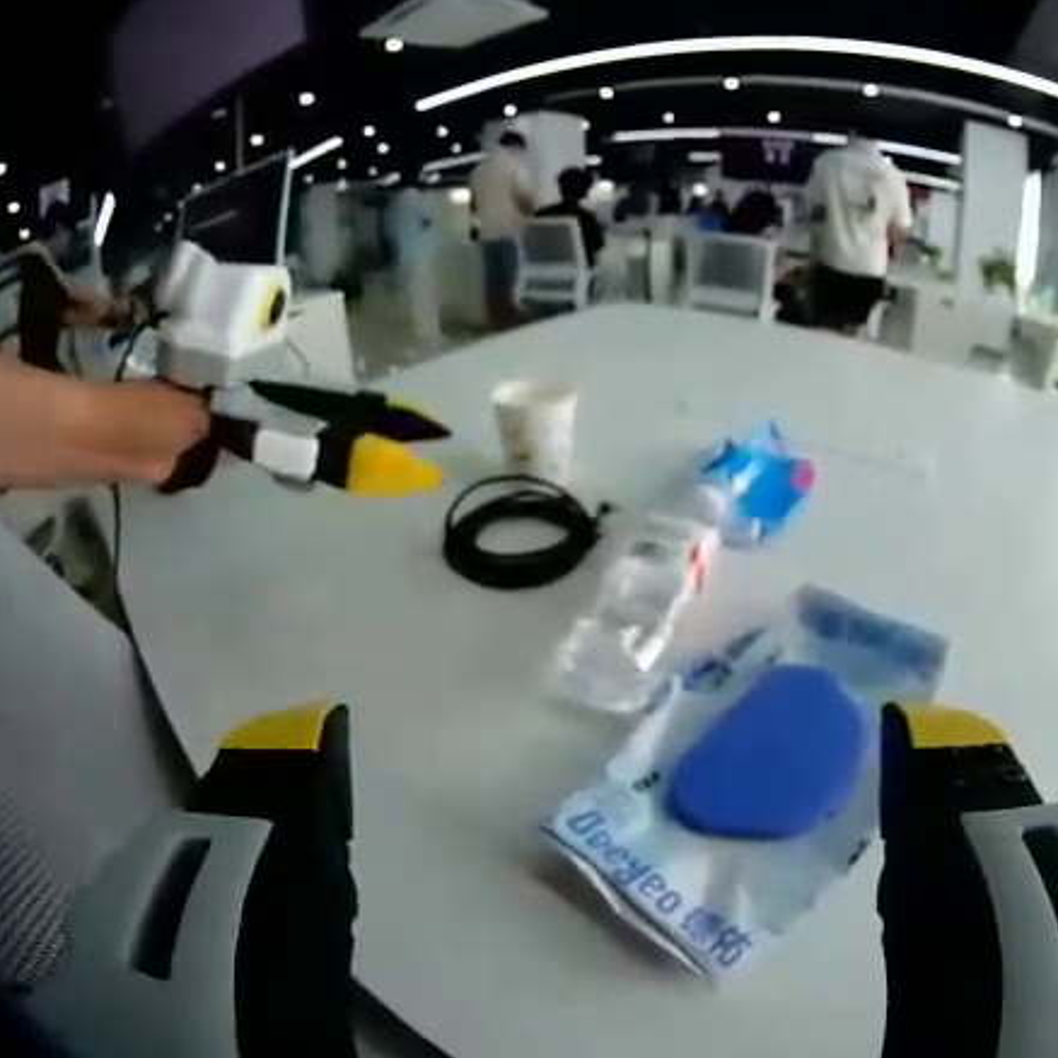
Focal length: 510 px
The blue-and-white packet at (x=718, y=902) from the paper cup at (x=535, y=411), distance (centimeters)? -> About 34.6 centimeters, straight-line.
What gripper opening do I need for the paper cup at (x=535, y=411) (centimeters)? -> My estimate is 5.9 centimeters.
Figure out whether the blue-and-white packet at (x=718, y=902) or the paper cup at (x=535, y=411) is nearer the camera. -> The blue-and-white packet, I think.
